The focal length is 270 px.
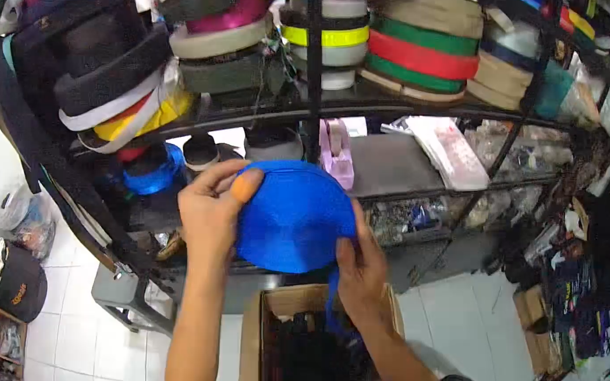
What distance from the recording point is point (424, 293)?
144.4 centimetres

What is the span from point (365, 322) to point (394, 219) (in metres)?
0.558

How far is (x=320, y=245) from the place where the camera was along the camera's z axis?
0.299m

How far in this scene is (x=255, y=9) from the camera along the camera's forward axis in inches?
12.75

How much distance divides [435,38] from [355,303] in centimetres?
47.2

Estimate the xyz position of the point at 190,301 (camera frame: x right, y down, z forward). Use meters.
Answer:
(-0.121, 0.119, 0.256)

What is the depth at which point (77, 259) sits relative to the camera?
1.512 m

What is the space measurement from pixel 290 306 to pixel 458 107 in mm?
748

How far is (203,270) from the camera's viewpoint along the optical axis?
25.0 cm

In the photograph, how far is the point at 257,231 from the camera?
28.8cm

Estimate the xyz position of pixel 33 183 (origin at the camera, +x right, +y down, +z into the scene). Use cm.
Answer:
(-60.0, -3.6, 38.0)

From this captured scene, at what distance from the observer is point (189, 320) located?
25.5cm

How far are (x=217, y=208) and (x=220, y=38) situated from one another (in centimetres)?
26.5

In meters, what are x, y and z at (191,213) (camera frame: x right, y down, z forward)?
(-0.114, 0.022, 0.257)

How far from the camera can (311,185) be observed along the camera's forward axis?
11.15 inches

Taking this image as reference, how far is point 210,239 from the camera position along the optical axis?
249mm
